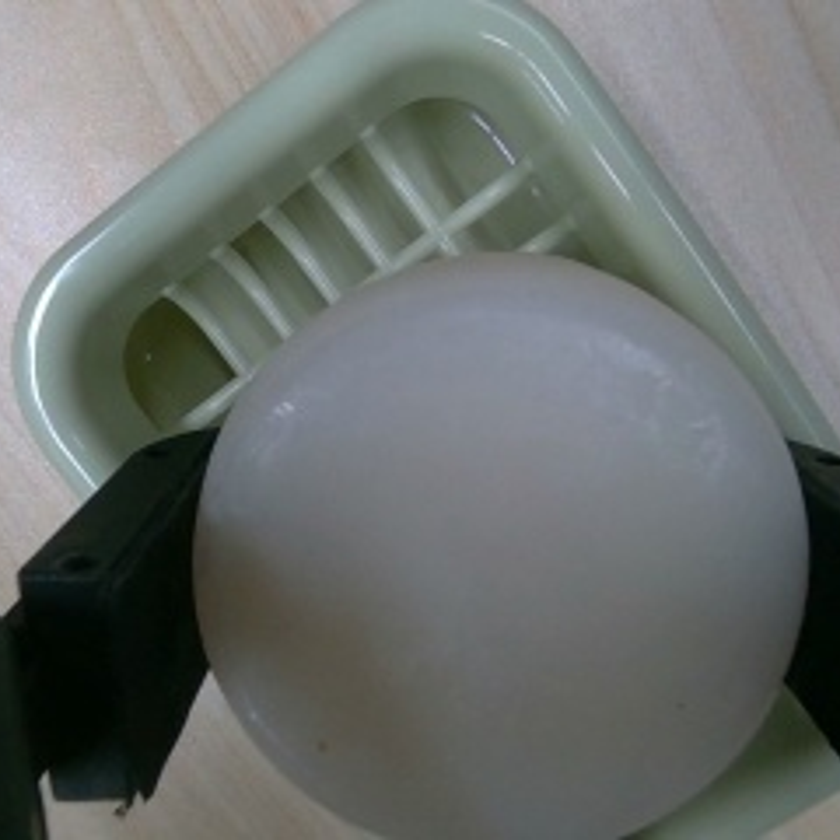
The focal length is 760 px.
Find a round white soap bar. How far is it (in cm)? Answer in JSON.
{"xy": [502, 537], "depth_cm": 7.2}
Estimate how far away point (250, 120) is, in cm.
8.9
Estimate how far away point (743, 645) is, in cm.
7.4
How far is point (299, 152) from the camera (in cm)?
9.2
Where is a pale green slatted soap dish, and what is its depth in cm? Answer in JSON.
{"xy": [435, 141], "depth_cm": 11.5}
